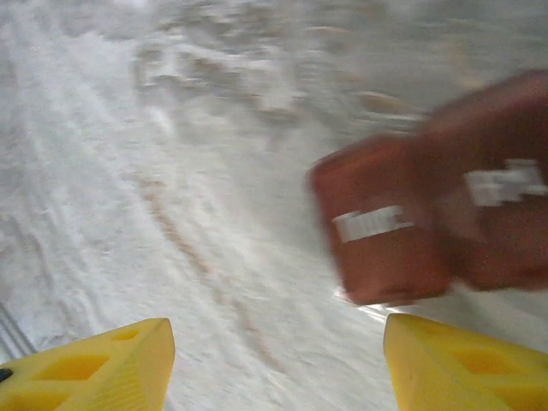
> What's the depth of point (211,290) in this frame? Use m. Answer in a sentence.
Point (211,290) has a depth from the camera of 0.156 m.
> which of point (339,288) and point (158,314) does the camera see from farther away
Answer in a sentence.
Of the two, point (339,288) and point (158,314), the farther is point (158,314).
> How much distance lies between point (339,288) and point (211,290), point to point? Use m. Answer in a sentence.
A straight line from point (339,288) to point (211,290) would be 0.067 m long.
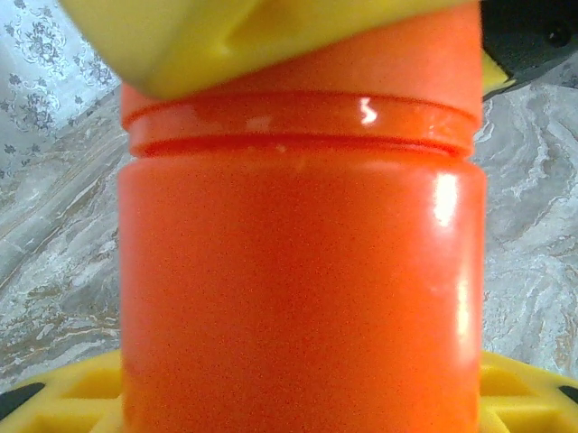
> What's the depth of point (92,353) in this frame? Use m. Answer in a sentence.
Point (92,353) has a depth from the camera of 0.302 m.
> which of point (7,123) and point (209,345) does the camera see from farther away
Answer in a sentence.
Of the two, point (7,123) and point (209,345), the farther is point (7,123).
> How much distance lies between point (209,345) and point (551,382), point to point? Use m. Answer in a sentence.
A straight line from point (209,345) to point (551,382) would be 0.063 m long.
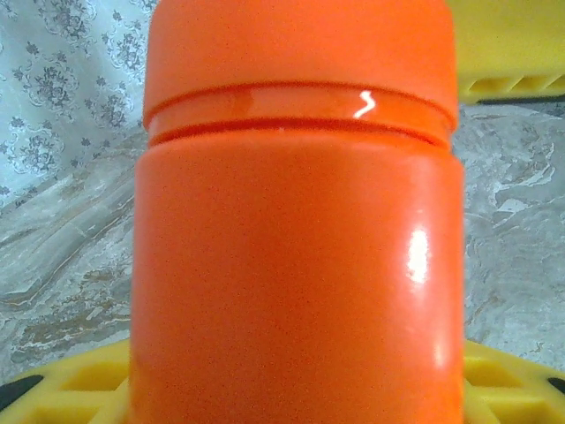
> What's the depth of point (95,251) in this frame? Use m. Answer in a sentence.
Point (95,251) has a depth from the camera of 0.377 m.
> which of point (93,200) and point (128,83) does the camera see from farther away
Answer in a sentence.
Of the two, point (93,200) and point (128,83), the farther is point (128,83).
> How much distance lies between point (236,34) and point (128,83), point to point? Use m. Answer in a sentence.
A straight line from point (236,34) to point (128,83) would be 0.539 m long.
